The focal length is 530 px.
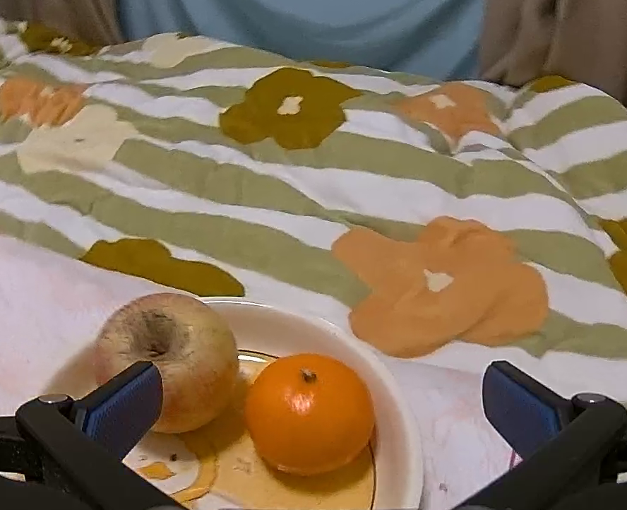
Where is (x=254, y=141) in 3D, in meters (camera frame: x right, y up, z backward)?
(-0.102, 0.195, -0.891)

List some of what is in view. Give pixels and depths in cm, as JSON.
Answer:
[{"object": "striped floral quilt", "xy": [311, 190], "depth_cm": 78.5}, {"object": "plate", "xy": [399, 430], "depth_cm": 23.9}, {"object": "apple", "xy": [170, 359], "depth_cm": 23.3}, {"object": "plated orange", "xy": [310, 414], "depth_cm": 22.7}]

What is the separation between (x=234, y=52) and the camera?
44.33 inches

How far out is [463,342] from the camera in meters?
0.576

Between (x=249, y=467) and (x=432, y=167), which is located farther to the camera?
(x=432, y=167)

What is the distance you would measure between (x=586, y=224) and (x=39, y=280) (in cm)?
68.4

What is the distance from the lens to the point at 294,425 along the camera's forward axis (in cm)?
22.7

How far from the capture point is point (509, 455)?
0.835ft

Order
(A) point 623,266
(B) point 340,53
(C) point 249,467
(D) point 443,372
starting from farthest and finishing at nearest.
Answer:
(B) point 340,53 → (A) point 623,266 → (D) point 443,372 → (C) point 249,467

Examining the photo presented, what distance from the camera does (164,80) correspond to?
1113 mm

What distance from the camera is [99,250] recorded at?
0.703m

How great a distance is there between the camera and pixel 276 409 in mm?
233

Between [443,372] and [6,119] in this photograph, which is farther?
[6,119]

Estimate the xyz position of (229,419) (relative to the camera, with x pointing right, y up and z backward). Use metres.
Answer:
(-0.046, -0.089, -0.273)

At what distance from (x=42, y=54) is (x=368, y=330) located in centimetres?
125.9

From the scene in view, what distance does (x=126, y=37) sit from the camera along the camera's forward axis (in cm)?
155.1

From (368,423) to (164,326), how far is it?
105 mm

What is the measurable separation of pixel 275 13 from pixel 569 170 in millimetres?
965
